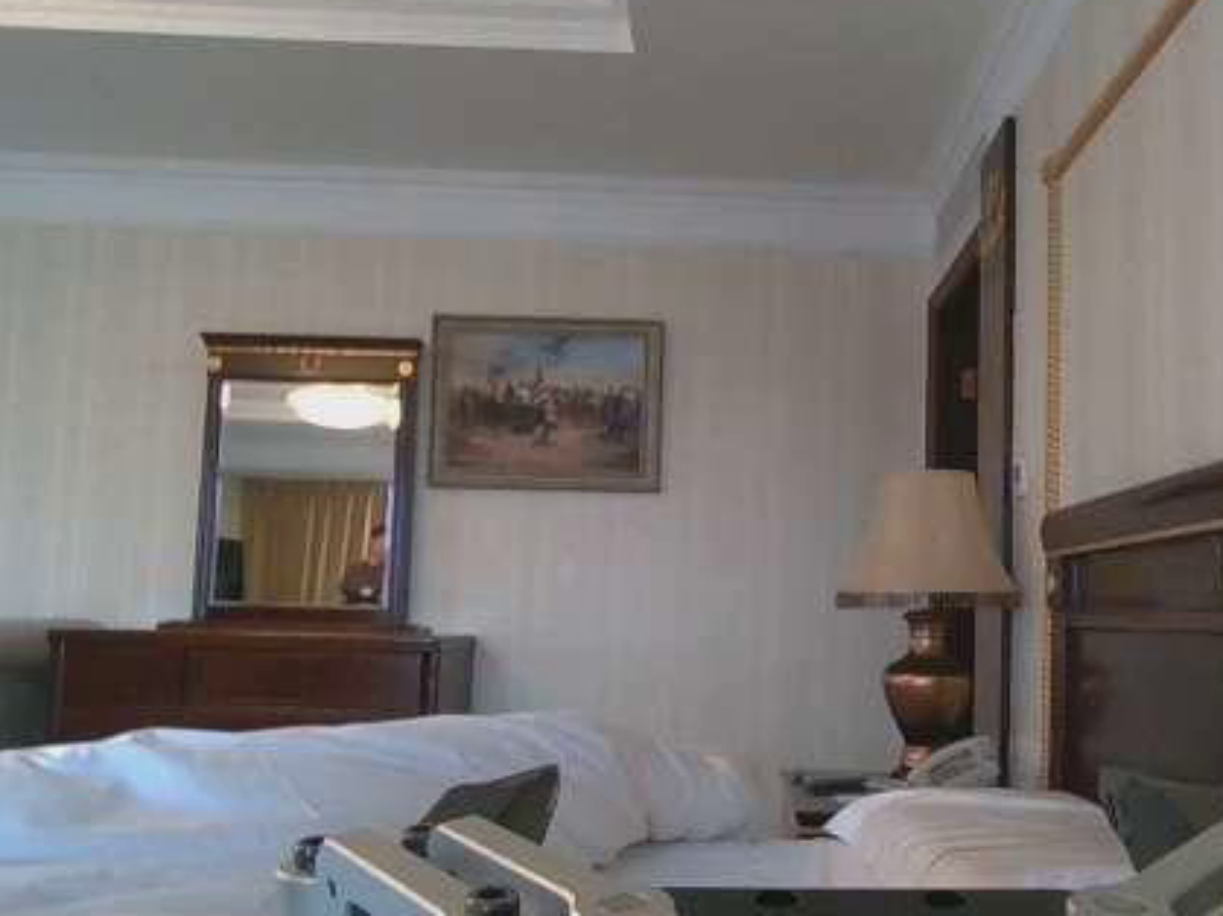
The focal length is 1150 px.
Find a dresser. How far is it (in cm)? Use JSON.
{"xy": [191, 672], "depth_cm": 323.3}
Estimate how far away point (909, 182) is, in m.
3.76
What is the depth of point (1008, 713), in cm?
263.3
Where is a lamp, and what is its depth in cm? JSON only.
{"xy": [923, 555], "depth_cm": 245.7}
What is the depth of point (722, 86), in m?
3.14
